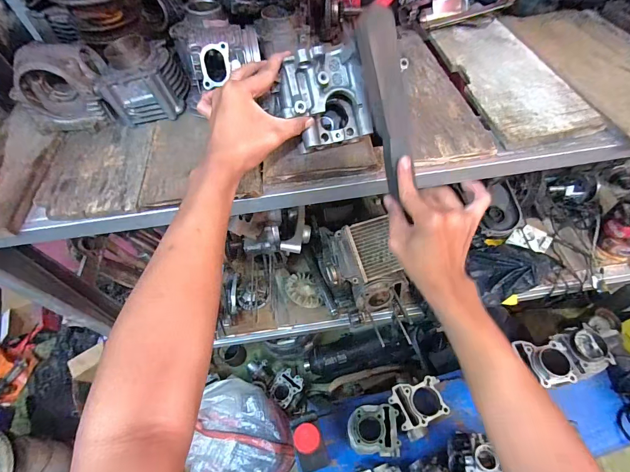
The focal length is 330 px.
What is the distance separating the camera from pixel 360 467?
74.1cm

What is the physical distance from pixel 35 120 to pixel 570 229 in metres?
1.318

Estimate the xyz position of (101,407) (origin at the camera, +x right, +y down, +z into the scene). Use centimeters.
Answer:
(-15.0, 12.1, 23.3)

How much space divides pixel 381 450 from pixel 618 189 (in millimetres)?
1127

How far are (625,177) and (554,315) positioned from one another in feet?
1.922

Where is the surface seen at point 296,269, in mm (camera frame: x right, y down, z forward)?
(-57, 108, 1041)

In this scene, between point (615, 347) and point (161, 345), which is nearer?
point (161, 345)

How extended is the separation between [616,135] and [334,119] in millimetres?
418

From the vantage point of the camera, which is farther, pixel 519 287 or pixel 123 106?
pixel 519 287

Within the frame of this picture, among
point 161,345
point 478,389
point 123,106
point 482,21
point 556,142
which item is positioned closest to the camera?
point 161,345

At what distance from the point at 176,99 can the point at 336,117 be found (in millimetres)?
273

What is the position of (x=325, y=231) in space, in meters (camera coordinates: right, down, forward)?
(0.031, -0.010, 0.900)

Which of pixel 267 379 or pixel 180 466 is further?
pixel 267 379

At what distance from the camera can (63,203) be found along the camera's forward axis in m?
0.473

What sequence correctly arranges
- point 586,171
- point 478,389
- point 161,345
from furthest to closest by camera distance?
1. point 586,171
2. point 478,389
3. point 161,345

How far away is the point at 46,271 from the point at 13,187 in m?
0.203

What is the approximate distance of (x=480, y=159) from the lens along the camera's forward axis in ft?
1.620

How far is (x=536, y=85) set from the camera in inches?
21.61

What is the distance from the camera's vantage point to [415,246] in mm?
356

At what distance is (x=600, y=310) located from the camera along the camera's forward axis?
34.60 inches

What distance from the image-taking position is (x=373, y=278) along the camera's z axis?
764 mm

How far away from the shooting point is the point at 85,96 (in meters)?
0.527

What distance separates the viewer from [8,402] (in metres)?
1.331
